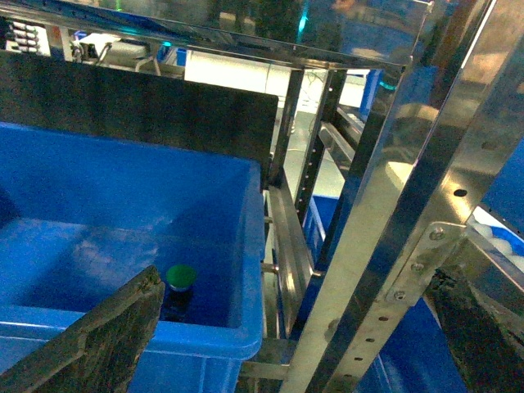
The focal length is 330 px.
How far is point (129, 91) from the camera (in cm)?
49.2
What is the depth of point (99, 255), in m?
0.527
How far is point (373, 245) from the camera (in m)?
0.296
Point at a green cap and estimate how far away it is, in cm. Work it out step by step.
Pixel: (181, 276)
Opposite edges: (166, 276), (196, 276)
Span in pixels = 196 - 166 = 30 px
Actual span: about 3.6 cm
Depth = focal length * actual span / span in pixels = 330 * 3.6 / 30 = 39.6 cm
